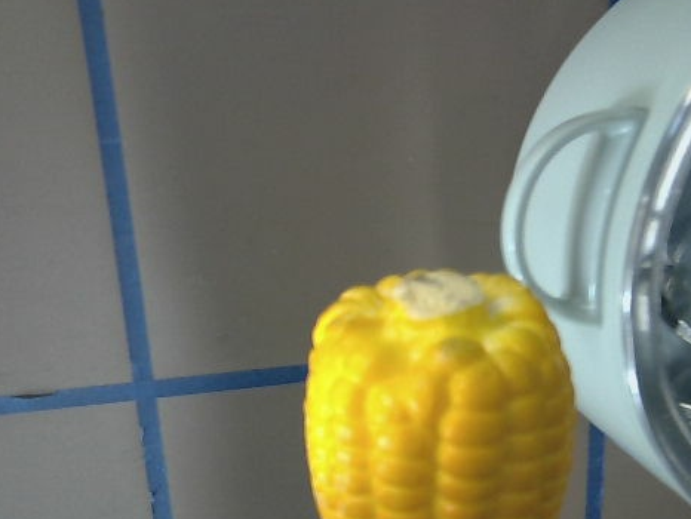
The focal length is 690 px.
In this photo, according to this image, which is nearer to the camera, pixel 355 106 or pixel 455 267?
pixel 355 106

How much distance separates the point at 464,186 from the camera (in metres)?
0.339

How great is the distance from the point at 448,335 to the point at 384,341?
1.0cm

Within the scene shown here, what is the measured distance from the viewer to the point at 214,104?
0.320 metres

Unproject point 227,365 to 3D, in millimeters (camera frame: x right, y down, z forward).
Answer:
(-59, 54, 348)

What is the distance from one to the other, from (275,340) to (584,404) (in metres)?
0.152

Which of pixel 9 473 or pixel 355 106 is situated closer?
pixel 355 106

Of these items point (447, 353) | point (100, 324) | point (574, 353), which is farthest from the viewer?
point (100, 324)

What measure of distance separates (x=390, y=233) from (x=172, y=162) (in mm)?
109

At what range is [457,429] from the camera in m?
0.102

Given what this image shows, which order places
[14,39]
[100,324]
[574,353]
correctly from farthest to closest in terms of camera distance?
[100,324], [14,39], [574,353]

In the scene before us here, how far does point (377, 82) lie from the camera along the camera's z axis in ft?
1.065

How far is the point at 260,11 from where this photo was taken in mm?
314

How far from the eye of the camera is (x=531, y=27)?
12.79 inches

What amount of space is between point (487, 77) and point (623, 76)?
96 mm

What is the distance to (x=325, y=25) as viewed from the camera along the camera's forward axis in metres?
0.317

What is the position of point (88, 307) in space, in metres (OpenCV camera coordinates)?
(-0.124, 0.023, 0.335)

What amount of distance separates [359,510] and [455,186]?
0.245 m

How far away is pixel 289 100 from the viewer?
0.323 metres

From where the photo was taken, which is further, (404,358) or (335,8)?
(335,8)

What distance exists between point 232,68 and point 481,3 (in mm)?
119

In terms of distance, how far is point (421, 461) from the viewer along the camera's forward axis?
104 mm

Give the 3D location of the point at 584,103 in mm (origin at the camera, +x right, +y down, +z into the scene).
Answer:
(90, -59, 258)
